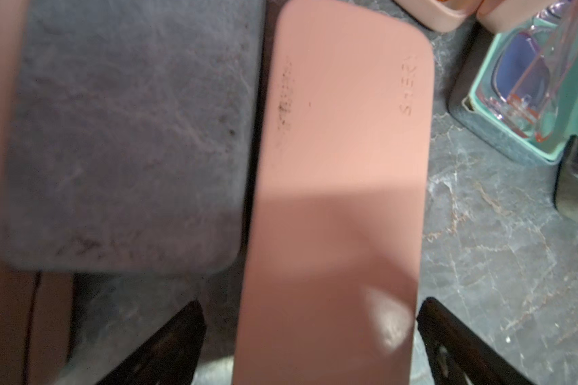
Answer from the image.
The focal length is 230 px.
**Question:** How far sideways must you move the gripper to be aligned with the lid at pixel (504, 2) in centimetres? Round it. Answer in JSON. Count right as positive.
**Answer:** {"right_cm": 8}

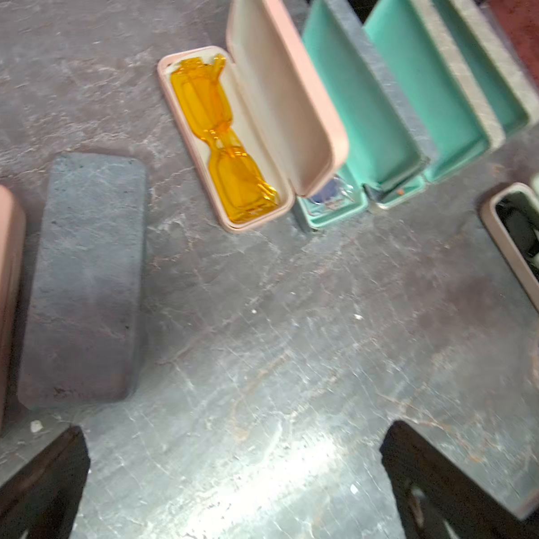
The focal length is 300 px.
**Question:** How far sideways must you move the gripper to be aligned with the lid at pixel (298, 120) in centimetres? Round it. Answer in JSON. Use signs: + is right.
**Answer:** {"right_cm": 5}

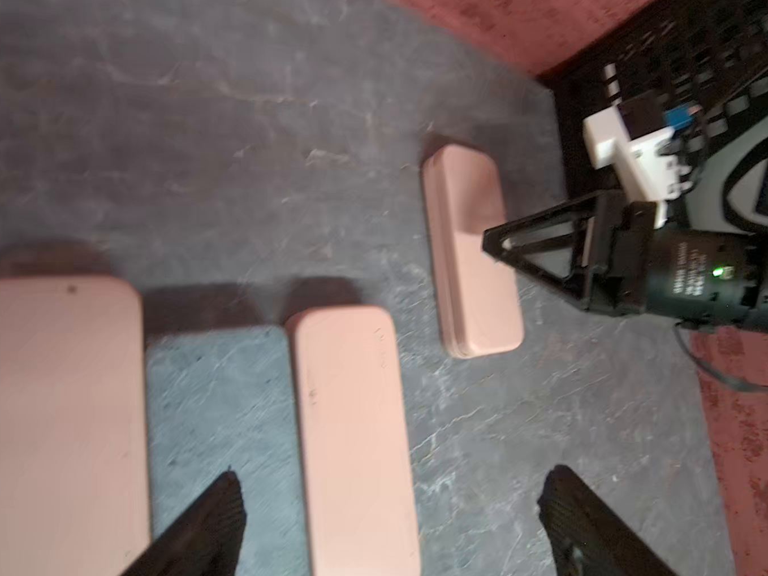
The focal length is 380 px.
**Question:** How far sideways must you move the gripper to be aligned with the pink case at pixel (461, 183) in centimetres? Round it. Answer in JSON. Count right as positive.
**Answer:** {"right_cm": 6}

